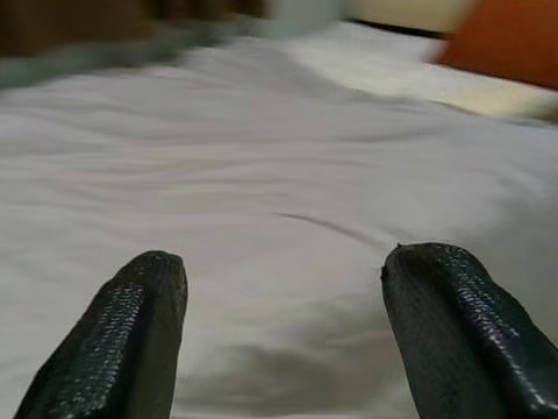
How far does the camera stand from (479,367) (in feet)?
0.208

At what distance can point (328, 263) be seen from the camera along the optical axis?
531 mm

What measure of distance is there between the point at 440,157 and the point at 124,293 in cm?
76.3

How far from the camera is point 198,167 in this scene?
0.770 metres

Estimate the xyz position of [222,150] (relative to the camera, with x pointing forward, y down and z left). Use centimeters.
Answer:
(80.5, -10.1, 9.7)

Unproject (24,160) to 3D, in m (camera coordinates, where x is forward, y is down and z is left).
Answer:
(0.788, -0.086, 0.439)

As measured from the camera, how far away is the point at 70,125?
88.7 centimetres

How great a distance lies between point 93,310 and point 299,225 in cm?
52.4

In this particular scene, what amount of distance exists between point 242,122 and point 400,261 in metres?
0.815

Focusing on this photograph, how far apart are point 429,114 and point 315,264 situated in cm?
47.4

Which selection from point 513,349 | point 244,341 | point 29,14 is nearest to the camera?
point 513,349

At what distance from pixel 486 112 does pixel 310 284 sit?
2.031 feet

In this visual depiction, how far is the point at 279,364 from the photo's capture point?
453 mm

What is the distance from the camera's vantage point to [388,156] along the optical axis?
78.5cm

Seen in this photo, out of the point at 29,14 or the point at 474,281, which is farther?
the point at 29,14

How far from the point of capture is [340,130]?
84.2 centimetres

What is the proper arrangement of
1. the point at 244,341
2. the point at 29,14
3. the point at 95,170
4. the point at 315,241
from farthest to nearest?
the point at 29,14
the point at 95,170
the point at 315,241
the point at 244,341

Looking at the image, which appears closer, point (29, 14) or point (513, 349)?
point (513, 349)

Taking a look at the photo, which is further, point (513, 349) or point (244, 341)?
point (244, 341)

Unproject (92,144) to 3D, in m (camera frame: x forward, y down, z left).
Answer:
(0.828, -0.116, 0.335)

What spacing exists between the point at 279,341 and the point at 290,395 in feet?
0.176

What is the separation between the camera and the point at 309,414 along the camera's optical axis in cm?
46.9

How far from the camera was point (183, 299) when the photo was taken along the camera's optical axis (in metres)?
0.104
